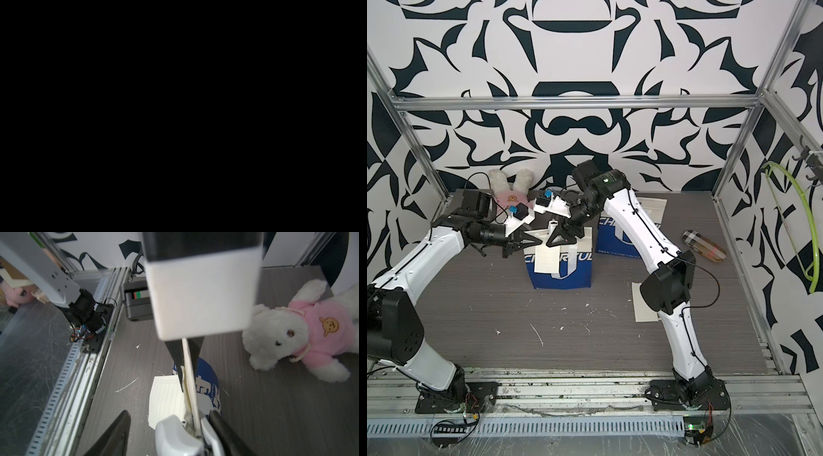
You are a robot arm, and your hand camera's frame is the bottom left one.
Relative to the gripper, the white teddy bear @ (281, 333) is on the right.
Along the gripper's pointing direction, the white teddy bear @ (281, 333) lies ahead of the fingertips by 18.8 cm.
